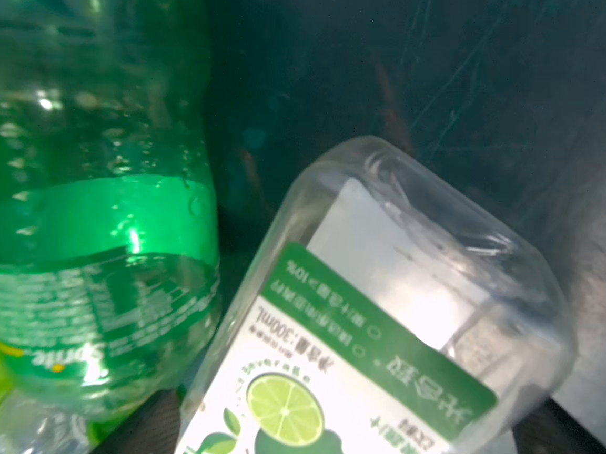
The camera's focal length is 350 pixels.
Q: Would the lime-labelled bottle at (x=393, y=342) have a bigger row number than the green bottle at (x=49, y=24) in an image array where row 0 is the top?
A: yes
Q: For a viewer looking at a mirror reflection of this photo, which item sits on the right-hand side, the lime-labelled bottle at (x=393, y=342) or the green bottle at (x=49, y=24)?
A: the green bottle
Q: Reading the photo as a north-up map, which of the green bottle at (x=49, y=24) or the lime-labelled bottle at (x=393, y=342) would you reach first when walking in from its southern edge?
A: the lime-labelled bottle
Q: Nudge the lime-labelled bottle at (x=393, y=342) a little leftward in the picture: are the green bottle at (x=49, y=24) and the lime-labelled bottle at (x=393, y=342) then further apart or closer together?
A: closer together
